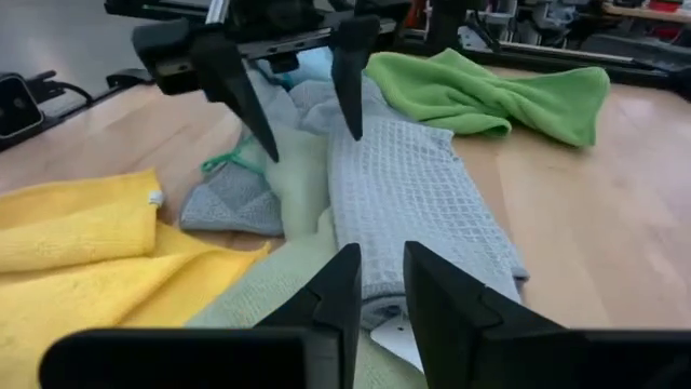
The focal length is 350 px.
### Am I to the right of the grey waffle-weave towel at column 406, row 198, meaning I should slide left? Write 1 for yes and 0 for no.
0

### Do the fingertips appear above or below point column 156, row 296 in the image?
above

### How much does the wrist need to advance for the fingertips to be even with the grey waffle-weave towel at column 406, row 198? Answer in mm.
121

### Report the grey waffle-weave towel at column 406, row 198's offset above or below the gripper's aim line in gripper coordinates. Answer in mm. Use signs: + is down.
26

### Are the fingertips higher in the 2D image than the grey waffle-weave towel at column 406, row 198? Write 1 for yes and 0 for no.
0

